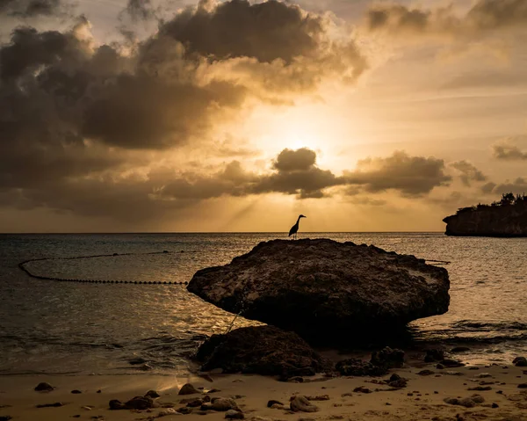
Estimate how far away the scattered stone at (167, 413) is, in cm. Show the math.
Opposite edges: (156, 416), (178, 413)
Actual size ~ 32.3 cm
Size in the image = sqrt((178 - 156)**2 + (416 - 413)**2) = 22 px
Focal length ~ 470 px
Depth = focal length * actual size / size in the image = 470 * 32.3 / 22 = 690.0 cm
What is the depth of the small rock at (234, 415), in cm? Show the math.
Opposite edges: (224, 415), (244, 415)
Actual size ~ 27.5 cm
Size in the image = 244 - 224 = 20 px
Depth = focal length * actual size / size in the image = 470 * 27.5 / 20 = 646.2 cm
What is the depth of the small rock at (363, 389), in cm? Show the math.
Opposite edges: (353, 389), (371, 391)
Actual size ~ 32.2 cm
Size in the image = sqrt((371 - 353)**2 + (391 - 389)**2) = 18 px
Depth = focal length * actual size / size in the image = 470 * 32.2 / 18 = 840.8 cm
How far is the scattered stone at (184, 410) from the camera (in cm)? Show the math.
Opposite edges: (176, 411), (192, 409)
Actual size ~ 23.6 cm
Size in the image = sqrt((192 - 176)**2 + (411 - 409)**2) = 16 px
Depth = focal length * actual size / size in the image = 470 * 23.6 / 16 = 693.2 cm
